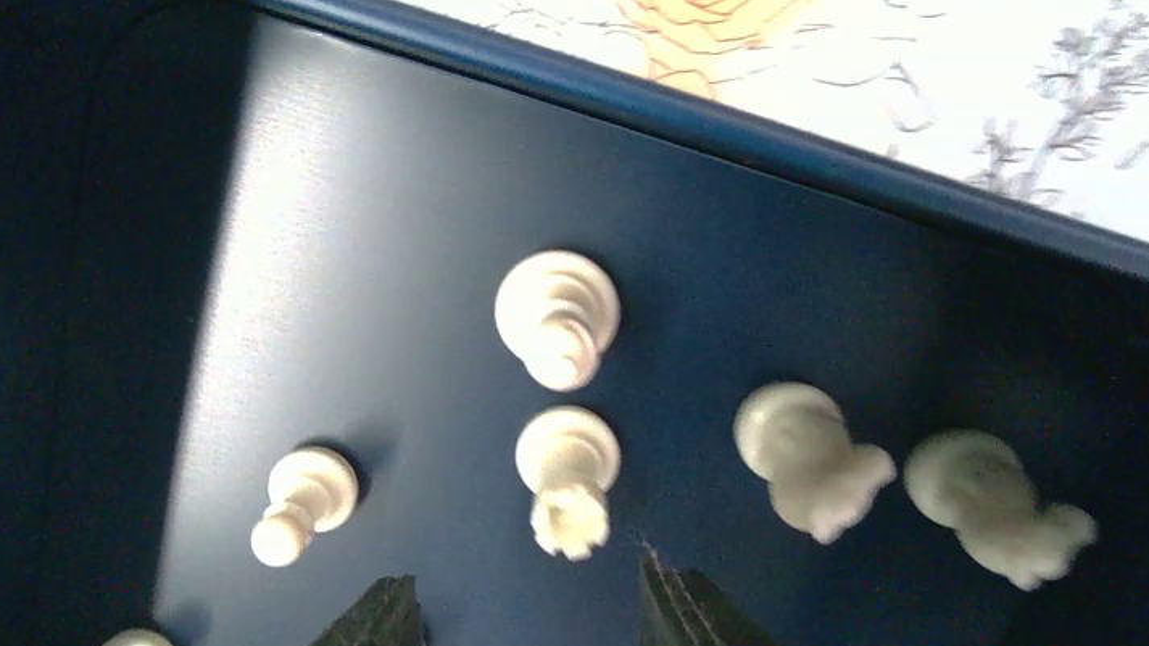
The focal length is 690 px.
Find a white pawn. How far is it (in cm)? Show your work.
Pixel: (967, 482)
Endpoints: (921, 444), (1069, 569)
Apparent size = √((1069 - 921)² + (569 - 444)²) = 194 px
True size ≈ 2.9 cm
Distance = focal length · true size / apparent size = 690 · 2.9 / 194 = 10.3 cm
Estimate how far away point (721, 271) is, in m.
0.12
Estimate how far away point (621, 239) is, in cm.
11.4
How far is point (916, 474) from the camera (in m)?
0.12
